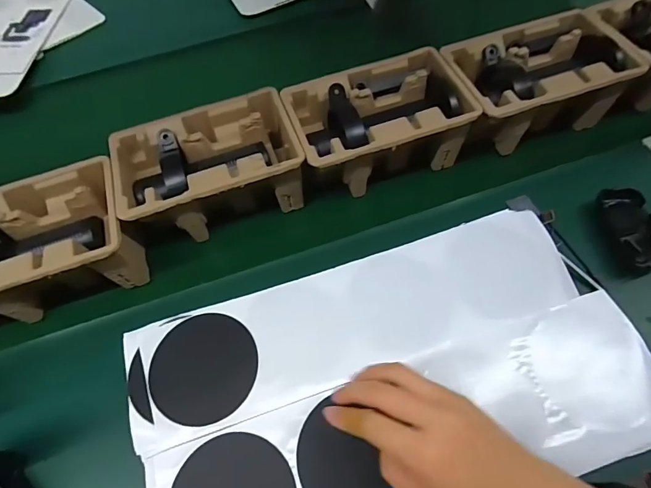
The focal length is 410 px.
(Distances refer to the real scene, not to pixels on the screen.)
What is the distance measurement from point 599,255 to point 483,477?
376 millimetres

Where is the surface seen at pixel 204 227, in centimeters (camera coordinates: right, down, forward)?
(-16.3, -2.2, 54.5)

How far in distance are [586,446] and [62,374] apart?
0.586m

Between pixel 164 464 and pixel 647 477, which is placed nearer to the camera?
pixel 164 464

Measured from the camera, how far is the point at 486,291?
372 millimetres

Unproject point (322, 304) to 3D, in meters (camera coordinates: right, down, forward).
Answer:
(-0.003, 0.057, 0.381)

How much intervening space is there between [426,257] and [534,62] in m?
0.400

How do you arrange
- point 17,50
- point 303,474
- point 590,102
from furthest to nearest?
point 17,50
point 590,102
point 303,474

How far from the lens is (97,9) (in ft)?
2.711

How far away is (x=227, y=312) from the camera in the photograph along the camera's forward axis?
1.248 ft

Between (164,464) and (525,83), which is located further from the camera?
(525,83)

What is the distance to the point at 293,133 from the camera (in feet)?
1.629

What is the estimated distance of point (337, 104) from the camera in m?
0.528

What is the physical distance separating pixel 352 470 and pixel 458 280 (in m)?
0.187

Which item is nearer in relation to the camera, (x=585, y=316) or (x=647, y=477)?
(x=585, y=316)

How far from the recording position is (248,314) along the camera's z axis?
1.236 feet

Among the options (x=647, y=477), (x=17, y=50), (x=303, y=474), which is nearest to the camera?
(x=303, y=474)

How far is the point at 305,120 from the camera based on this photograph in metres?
0.559

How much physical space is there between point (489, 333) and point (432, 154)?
0.988ft

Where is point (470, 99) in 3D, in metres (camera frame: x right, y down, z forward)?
(0.178, -0.179, 0.501)

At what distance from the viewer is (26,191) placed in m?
0.491

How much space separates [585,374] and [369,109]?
0.391 meters

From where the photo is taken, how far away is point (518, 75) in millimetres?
532
